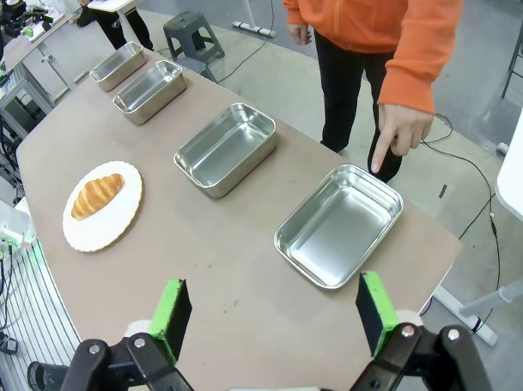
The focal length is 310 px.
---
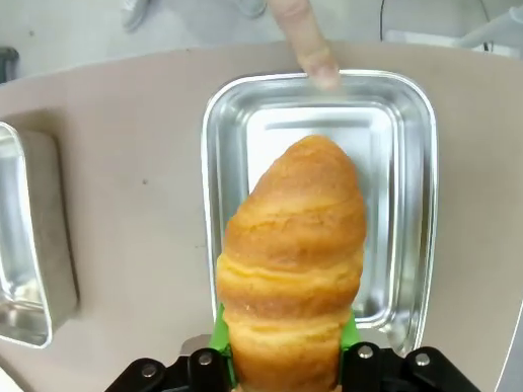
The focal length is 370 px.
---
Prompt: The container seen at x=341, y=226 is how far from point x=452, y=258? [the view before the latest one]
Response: They're about 0.195 m apart.

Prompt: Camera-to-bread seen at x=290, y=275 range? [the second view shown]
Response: It's about 0.106 m away.

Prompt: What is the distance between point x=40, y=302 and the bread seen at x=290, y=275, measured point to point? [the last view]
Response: Estimated: 0.304 m.

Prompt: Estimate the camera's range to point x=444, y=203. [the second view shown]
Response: 0.236 m.

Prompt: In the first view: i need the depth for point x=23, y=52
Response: The camera is 1.374 m from point x=23, y=52.

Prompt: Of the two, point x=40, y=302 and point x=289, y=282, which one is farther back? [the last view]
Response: That would be point x=40, y=302.

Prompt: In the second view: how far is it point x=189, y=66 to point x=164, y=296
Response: Roughly 0.176 m.

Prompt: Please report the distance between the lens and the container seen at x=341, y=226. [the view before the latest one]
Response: 0.492 m, roughly.

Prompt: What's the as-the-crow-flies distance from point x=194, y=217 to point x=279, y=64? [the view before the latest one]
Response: I'd say 1.890 m.

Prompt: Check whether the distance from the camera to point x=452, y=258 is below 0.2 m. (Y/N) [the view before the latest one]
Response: N

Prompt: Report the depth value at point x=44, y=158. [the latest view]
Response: Somewhere near 0.243 m.

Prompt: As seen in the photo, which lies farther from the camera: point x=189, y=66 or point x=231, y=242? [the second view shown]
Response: Point x=189, y=66 is the more distant one.

